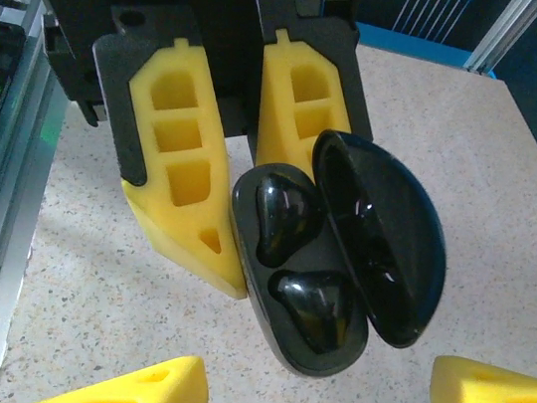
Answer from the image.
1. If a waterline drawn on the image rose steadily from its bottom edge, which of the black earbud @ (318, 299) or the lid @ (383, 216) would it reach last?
The lid.
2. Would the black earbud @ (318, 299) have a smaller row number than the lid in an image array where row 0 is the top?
No.
